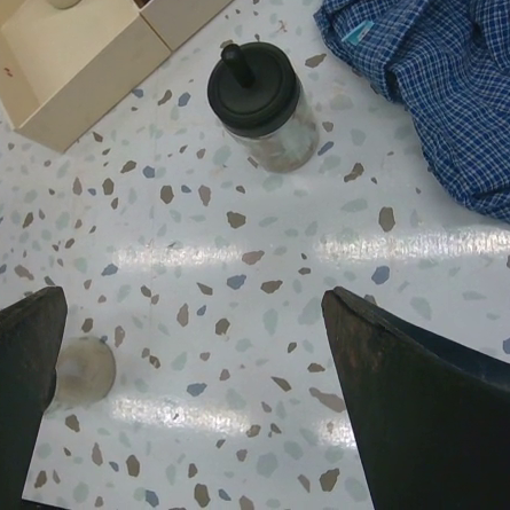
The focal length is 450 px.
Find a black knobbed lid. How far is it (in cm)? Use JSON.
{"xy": [253, 88], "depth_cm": 30.8}
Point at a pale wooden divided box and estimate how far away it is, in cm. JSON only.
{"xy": [61, 65], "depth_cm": 52.8}
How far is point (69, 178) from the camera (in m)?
0.50
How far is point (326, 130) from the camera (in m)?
0.40
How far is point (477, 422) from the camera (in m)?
0.07
